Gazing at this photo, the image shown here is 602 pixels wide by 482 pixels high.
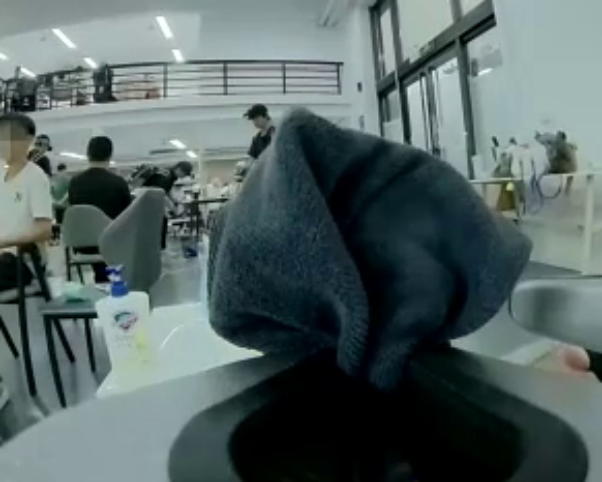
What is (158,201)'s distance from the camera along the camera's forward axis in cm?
120.5

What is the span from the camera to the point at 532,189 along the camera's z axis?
1722 mm

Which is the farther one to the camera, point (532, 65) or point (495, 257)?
point (532, 65)

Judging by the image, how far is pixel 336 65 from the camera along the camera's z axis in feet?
19.614

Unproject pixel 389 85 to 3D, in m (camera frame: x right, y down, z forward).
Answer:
(1.499, -2.724, 4.876)

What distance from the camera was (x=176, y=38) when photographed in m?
5.159

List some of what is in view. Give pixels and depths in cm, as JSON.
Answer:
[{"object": "cloth", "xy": [358, 255], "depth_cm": 10.0}]

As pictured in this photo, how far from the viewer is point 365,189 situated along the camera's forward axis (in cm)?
9.8

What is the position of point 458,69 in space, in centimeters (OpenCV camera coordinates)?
(189.5, -211.7, 315.1)

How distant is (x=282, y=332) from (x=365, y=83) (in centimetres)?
617.7

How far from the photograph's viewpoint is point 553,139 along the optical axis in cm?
152.7

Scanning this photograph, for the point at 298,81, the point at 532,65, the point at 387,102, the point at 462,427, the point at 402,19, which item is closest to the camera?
the point at 462,427

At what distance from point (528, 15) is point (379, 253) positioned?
3.136 meters

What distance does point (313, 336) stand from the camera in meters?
0.104

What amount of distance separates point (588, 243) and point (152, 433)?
2054 mm

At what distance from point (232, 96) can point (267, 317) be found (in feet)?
21.135

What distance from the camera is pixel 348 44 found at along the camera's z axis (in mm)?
5591
